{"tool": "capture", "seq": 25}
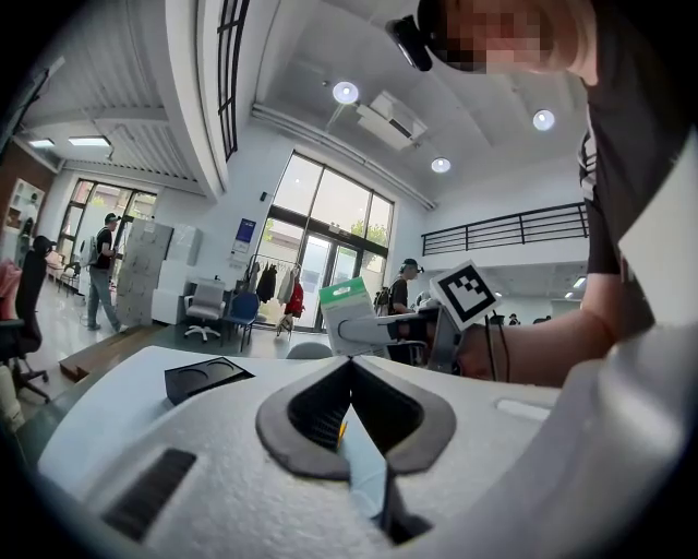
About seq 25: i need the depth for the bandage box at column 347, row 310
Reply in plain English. The bandage box at column 347, row 310 appears at a camera distance of 0.24 metres.
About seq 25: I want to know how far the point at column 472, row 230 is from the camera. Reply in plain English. The point at column 472, row 230 appears at a camera distance of 3.95 metres.
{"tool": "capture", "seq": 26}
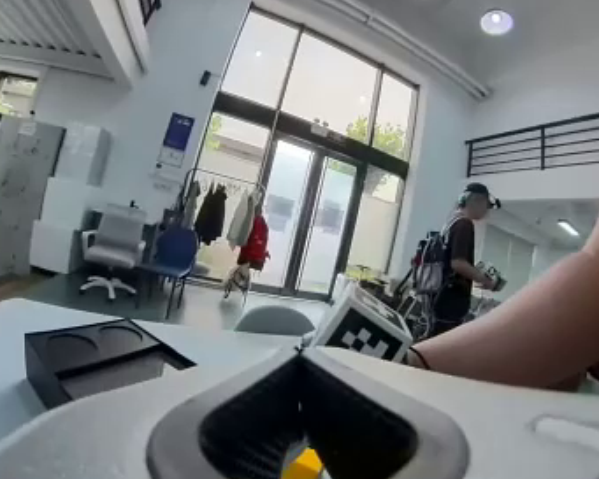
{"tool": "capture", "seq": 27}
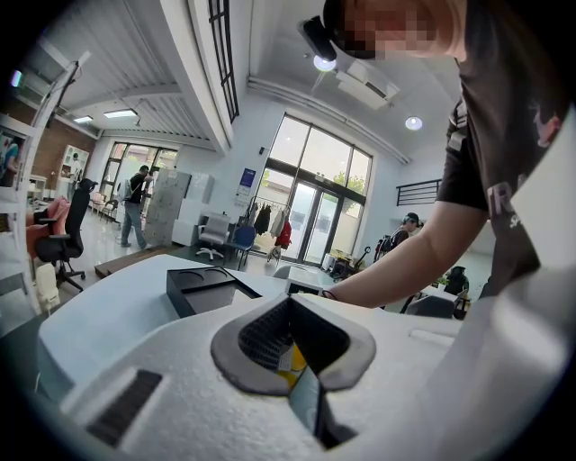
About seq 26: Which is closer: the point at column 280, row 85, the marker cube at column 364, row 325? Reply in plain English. Of the two, the point at column 280, row 85 and the marker cube at column 364, row 325, the one nearest the camera is the marker cube at column 364, row 325.
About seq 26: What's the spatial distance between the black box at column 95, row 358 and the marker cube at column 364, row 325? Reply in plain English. The estimated distance from the marker cube at column 364, row 325 to the black box at column 95, row 358 is 0.40 metres.
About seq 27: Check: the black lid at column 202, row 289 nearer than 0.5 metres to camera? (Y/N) Y.
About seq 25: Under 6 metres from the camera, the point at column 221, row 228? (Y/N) Y.
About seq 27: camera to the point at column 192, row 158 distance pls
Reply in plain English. In camera coordinates, the point at column 192, row 158 has a depth of 2.94 metres.
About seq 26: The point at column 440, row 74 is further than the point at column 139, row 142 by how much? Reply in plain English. Along the viewing axis, the point at column 440, row 74 lies beyond the point at column 139, row 142 by 1.56 metres.
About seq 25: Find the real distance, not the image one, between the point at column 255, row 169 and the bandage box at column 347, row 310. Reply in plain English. The actual distance between the point at column 255, row 169 and the bandage box at column 347, row 310 is close to 4.22 metres.
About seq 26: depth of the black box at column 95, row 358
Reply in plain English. Seen from the camera, the black box at column 95, row 358 lies at a depth of 0.33 metres.
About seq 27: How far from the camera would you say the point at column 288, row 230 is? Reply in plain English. Relative to the camera, the point at column 288, row 230 sits at a depth of 3.39 metres.
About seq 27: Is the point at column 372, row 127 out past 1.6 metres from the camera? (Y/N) Y.
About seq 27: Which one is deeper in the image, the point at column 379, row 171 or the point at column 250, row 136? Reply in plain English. Between the point at column 250, row 136 and the point at column 379, row 171, the one lying at greater depth is the point at column 379, row 171.
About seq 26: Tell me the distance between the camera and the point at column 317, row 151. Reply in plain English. The distance from the camera to the point at column 317, row 151 is 4.07 metres.
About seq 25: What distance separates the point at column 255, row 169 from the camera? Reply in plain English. Relative to the camera, the point at column 255, row 169 sits at a depth of 3.00 metres.
